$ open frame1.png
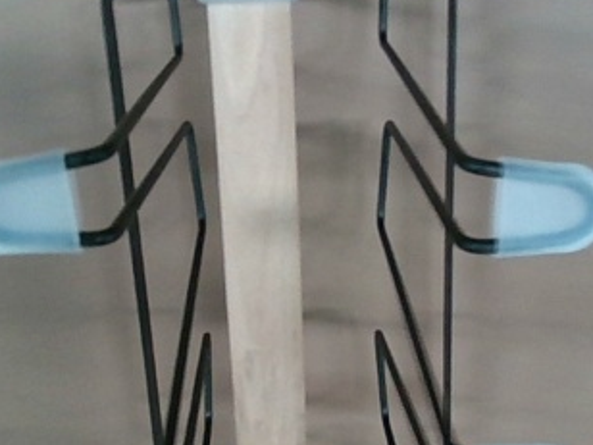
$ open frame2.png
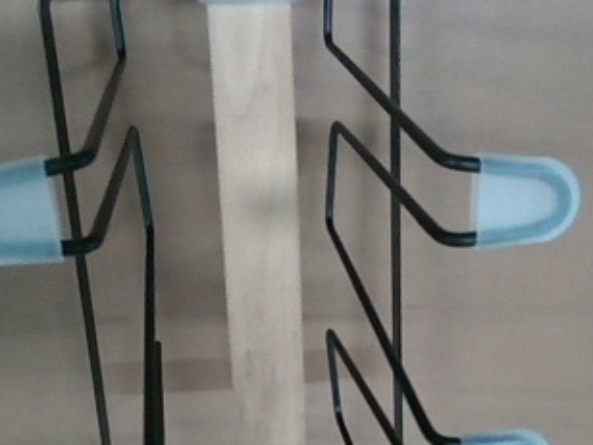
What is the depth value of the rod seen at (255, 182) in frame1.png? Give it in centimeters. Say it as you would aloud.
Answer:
Thirteen centimetres
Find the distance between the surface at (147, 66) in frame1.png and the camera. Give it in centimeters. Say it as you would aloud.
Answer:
Thirty-two centimetres
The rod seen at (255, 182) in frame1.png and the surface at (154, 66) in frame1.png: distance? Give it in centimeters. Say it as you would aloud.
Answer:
Twenty centimetres
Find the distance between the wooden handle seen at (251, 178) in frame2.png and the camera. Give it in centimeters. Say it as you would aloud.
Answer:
Thirteen centimetres
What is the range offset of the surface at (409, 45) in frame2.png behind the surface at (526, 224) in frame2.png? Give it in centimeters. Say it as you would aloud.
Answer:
Sixteen centimetres
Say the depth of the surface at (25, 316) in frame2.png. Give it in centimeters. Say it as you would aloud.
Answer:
Thirty-four centimetres
